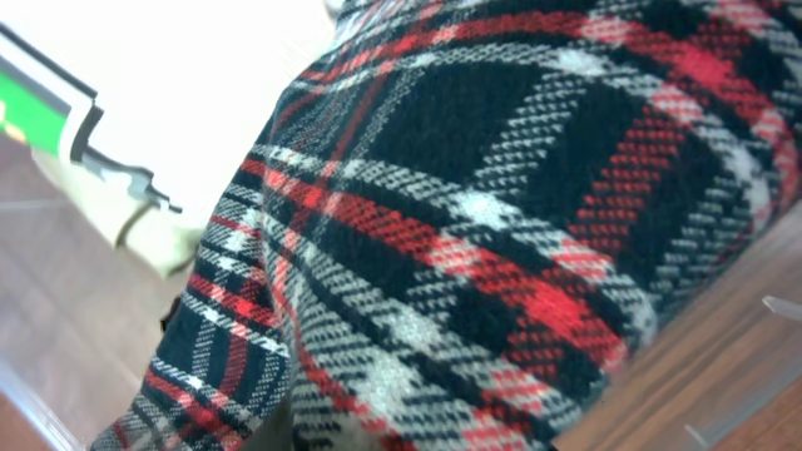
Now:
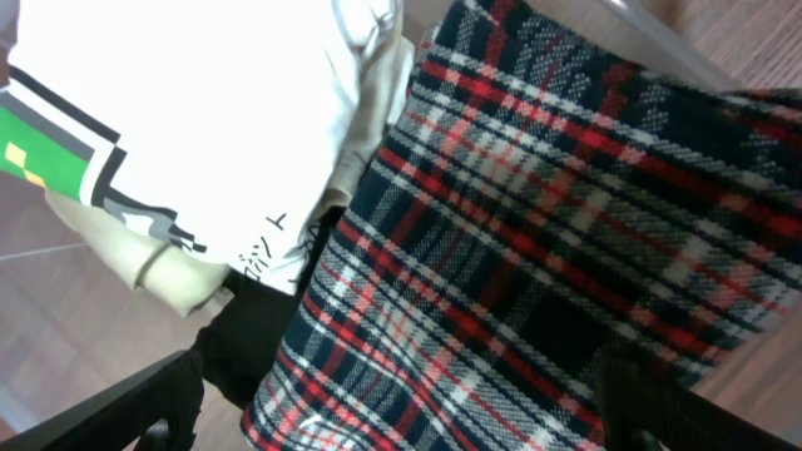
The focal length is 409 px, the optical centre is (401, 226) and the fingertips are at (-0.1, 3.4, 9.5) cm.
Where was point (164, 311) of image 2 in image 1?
[146, 273]
